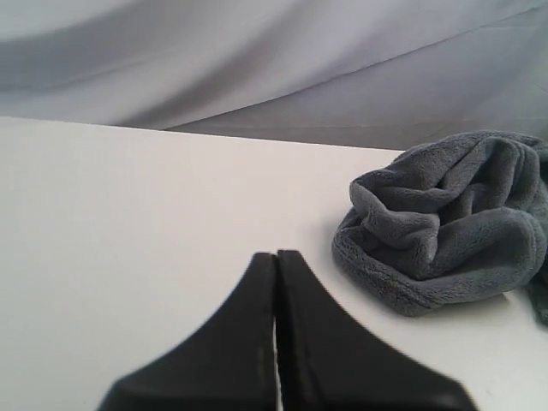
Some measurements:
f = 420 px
How far is point (50, 233) to the fluffy dark-grey plush towel at (445, 223)?
(a) 0.425 m
(b) 0.619 m
(a) 0.425 m
Estimate the camera's range to the fluffy dark-grey plush towel at (445, 223).
(a) 0.219 m
(b) 0.917 m
(c) 0.107 m
(d) 0.448 m
(d) 0.448 m
Work out how much farther point (357, 44) lies from the camera than point (335, 291) does.
(a) 1.456 m
(b) 0.683 m
(b) 0.683 m
